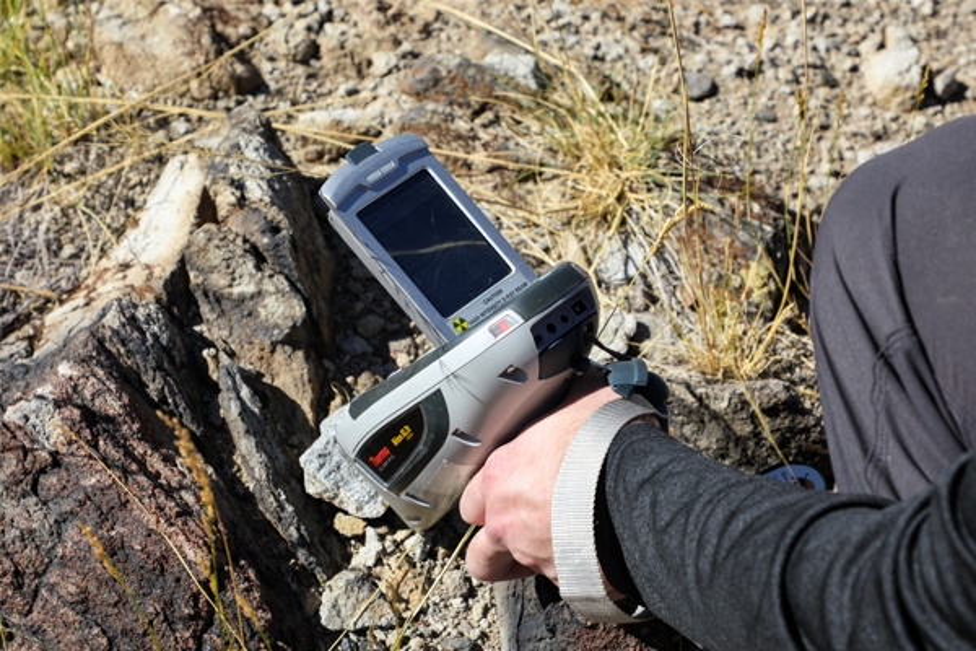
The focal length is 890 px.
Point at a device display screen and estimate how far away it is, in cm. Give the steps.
Position in the image: (435, 243)
Edges: (386, 194), (483, 292)
Size in the image = √((483 − 386)² + (292 − 194)²) = 138 px
Real size ≈ 9.6 cm
Depth = focal length × real size / size in the image = 890 × 9.6 / 138 = 61.9 cm
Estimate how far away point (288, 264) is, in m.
0.733
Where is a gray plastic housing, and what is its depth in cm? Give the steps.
Position in the image: (470, 394)
Edges: (373, 482), (591, 290)
Size in the image = √((591 − 373)² + (482 − 290)²) = 290 px
Real size ≈ 18.0 cm
Depth = focal length × real size / size in the image = 890 × 18.0 / 290 = 55.2 cm
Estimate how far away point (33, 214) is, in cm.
81.5
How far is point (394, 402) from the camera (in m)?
0.546
